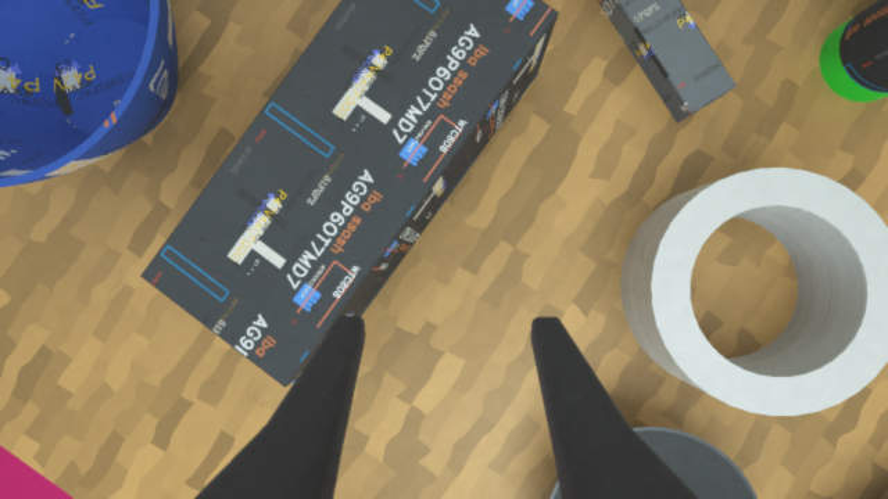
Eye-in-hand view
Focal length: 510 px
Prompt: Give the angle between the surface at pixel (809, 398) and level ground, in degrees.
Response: 0

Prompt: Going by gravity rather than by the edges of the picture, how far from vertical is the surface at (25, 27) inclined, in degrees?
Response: 29

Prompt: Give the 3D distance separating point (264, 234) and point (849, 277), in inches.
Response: 10.3

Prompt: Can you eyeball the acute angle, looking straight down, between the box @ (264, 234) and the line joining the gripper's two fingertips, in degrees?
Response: 54

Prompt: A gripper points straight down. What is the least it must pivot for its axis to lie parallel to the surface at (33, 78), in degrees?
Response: 30

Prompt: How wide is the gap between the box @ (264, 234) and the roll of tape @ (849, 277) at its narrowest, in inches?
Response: 3.7

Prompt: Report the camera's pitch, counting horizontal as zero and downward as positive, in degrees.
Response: 86

